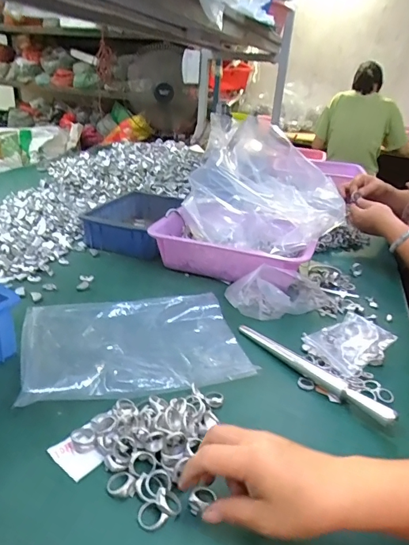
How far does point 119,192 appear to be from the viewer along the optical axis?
1.176m

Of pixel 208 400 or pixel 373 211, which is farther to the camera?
pixel 373 211

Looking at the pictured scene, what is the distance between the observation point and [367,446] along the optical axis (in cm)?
43.5

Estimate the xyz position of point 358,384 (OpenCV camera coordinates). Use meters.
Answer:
(0.194, 0.142, 0.504)

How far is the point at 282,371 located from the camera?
526 mm

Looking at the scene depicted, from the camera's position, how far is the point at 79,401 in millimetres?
448

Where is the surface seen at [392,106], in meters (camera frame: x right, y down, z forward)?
(0.892, -0.788, 1.890)

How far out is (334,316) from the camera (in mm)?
655

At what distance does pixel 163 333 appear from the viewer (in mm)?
595

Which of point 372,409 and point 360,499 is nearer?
point 360,499

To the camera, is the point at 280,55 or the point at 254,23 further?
the point at 280,55

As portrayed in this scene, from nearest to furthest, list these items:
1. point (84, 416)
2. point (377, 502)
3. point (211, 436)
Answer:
point (377, 502) → point (211, 436) → point (84, 416)

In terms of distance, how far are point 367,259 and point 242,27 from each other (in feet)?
2.350

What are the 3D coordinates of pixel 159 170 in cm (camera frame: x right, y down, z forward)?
(-15.1, -34.2, 133.3)

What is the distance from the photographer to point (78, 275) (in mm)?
743

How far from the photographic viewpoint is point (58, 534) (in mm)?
325

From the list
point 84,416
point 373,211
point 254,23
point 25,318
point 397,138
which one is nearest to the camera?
point 84,416

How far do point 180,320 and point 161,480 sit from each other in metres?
0.282

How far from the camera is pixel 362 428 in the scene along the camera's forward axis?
0.449 meters

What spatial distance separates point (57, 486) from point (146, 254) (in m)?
0.519

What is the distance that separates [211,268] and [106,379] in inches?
13.37

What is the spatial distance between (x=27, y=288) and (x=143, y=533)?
47.3cm

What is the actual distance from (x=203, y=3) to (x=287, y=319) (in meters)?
0.487
